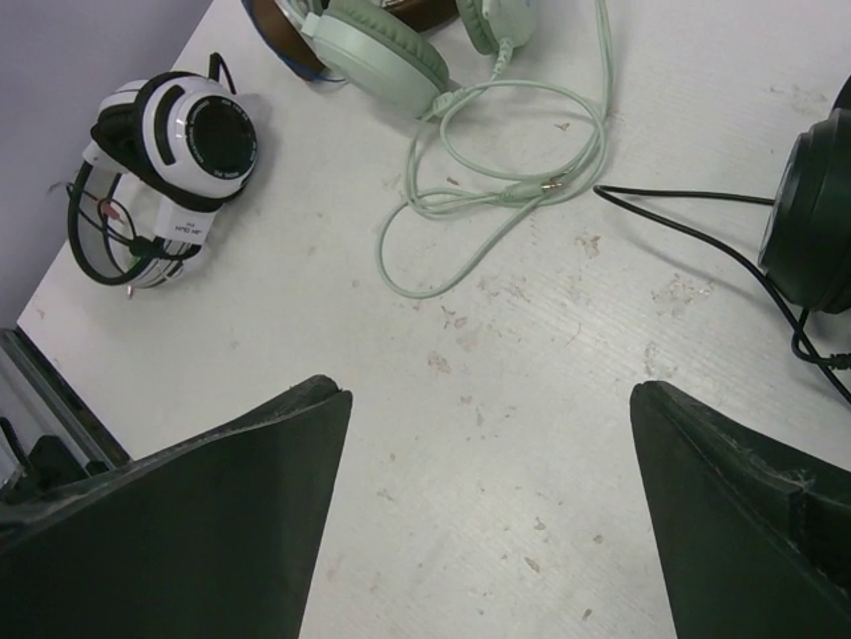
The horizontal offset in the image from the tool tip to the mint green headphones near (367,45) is 8.4 centimetres to the left.
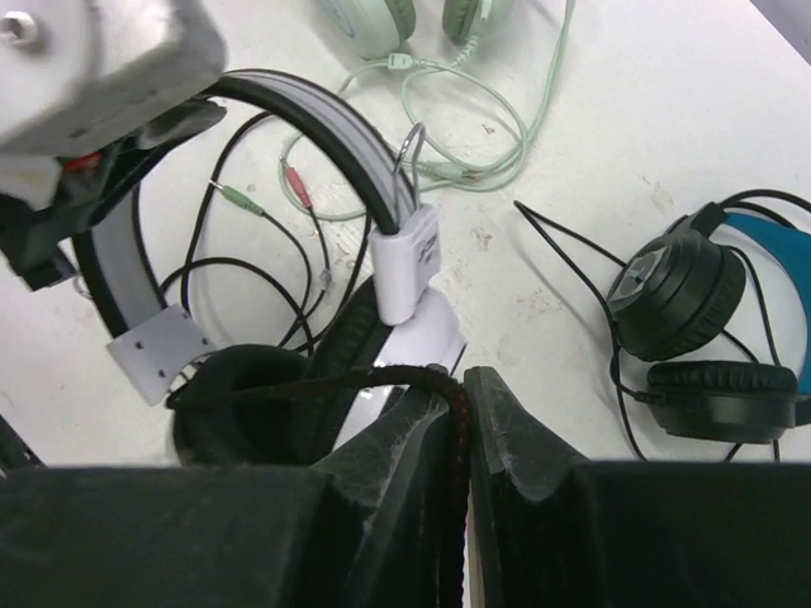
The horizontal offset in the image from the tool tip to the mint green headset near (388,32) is 5.5 centimetres to the left.
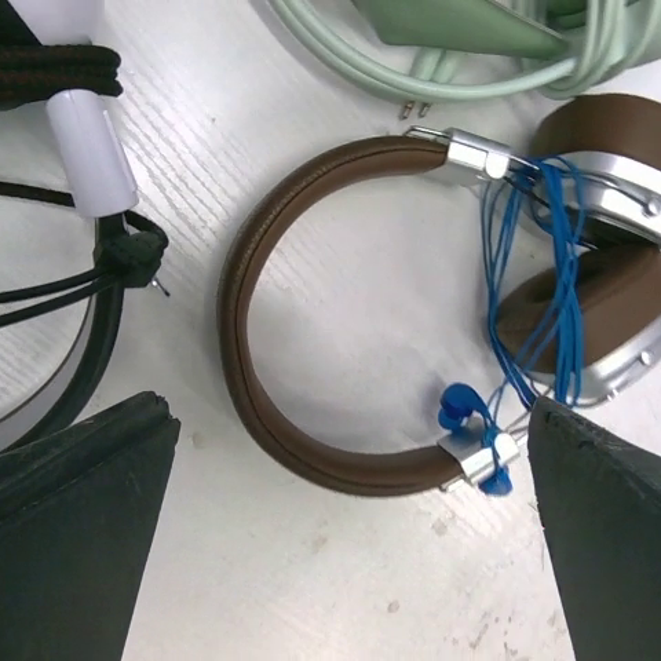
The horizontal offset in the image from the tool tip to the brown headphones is 11.3 centimetres to the right.
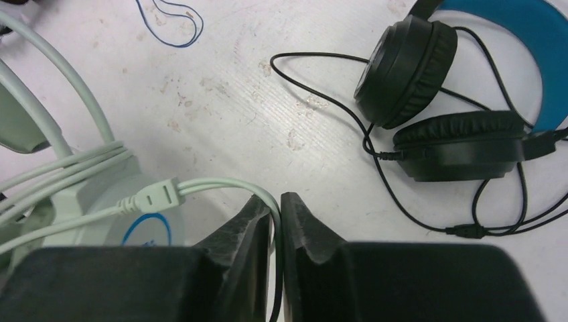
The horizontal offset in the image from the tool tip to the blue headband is 24.3 centimetres to the right.
